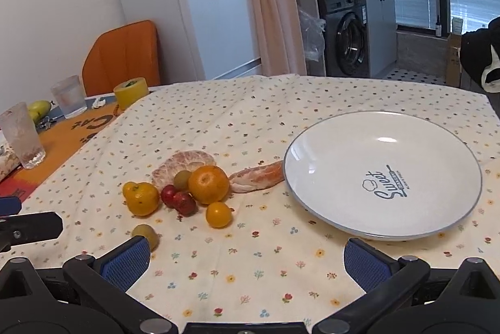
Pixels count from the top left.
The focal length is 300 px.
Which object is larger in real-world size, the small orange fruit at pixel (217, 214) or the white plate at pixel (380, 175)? The white plate
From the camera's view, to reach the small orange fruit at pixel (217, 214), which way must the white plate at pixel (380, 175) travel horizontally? Left
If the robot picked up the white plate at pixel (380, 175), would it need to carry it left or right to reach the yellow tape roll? Left
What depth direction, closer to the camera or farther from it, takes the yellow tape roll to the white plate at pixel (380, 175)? Closer
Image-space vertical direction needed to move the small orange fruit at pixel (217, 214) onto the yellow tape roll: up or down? Up
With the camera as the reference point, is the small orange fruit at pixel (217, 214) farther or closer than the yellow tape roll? Closer
